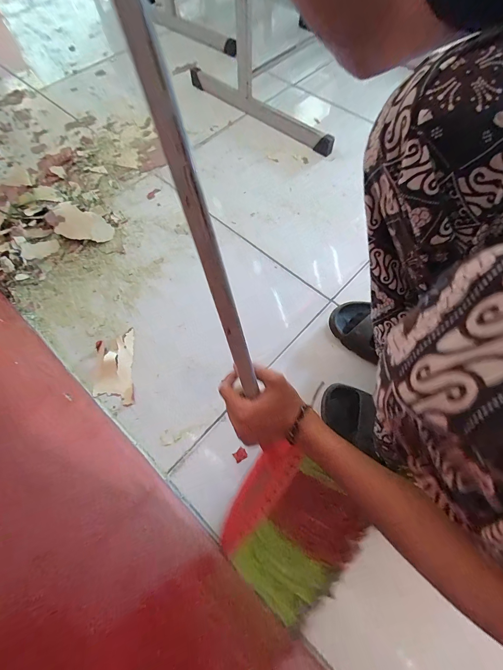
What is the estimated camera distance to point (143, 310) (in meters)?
0.63

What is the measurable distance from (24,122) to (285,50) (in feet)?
2.76

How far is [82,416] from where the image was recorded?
53.0 centimetres

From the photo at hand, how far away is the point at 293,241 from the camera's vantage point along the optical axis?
2.404 feet

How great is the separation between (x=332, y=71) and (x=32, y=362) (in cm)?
130.0

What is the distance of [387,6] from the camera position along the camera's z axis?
267 millimetres

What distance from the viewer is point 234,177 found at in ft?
2.66

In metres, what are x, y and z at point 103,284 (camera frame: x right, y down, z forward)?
(-0.327, -0.112, 0.662)

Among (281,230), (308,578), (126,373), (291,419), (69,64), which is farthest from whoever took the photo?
(69,64)

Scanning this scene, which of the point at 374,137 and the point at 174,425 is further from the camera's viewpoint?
the point at 174,425

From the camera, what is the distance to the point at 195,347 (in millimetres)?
605

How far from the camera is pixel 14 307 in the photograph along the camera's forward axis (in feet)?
2.04

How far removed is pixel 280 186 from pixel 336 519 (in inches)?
29.71

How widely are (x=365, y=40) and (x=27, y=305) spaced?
2.341ft

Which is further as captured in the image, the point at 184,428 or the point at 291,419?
the point at 184,428

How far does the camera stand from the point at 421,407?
0.14 meters

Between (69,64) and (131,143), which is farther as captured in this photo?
(69,64)

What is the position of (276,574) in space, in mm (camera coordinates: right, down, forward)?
(35, 342, 429)

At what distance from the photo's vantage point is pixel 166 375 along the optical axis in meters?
0.58

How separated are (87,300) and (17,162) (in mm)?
554

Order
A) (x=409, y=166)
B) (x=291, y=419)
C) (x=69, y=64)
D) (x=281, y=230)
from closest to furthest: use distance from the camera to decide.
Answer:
(x=409, y=166), (x=291, y=419), (x=281, y=230), (x=69, y=64)

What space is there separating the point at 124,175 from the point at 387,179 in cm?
76.9

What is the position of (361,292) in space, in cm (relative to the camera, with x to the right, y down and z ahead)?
(23.8, -9.2, 64.7)
